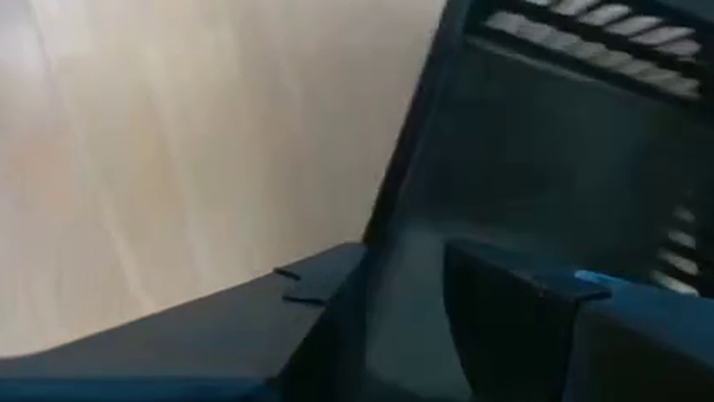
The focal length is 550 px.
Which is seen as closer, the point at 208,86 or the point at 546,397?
the point at 546,397

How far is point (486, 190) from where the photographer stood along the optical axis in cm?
19.8

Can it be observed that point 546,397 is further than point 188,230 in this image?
No

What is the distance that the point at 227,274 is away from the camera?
0.582ft

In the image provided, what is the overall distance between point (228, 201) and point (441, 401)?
11.5 centimetres

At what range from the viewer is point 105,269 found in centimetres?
16.4

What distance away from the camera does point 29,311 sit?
16.1 cm

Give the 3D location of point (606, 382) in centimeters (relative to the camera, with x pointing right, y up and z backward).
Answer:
(2.5, -1.8, -5.6)

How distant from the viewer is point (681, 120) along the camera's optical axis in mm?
209

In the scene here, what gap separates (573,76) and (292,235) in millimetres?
114

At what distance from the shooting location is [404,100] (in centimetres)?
18.0

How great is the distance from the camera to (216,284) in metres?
0.177

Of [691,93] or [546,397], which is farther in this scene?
[691,93]

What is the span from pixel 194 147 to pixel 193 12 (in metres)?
0.039

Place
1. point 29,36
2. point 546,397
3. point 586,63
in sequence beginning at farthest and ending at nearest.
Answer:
point 586,63 > point 29,36 > point 546,397

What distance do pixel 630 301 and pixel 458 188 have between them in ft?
0.437

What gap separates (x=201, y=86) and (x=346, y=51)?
4.6cm

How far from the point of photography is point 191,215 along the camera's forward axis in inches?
6.64

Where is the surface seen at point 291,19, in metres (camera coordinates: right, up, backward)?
(-0.020, 0.055, -0.161)

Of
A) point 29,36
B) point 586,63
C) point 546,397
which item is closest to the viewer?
point 546,397

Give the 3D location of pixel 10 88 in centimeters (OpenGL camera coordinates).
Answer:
(-9.3, 3.0, -14.3)

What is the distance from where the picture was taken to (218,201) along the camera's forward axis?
0.170 meters

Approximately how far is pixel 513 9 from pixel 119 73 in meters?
0.117
